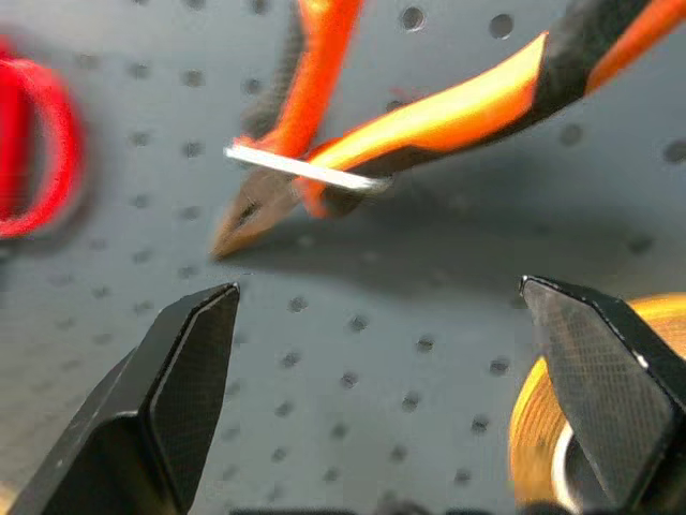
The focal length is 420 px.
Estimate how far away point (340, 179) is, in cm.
10.1
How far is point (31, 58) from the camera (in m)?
0.167
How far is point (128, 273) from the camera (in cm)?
18.0
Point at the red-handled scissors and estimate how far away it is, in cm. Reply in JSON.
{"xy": [48, 91], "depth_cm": 16.1}
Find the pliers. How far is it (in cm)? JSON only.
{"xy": [598, 37], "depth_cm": 6.7}
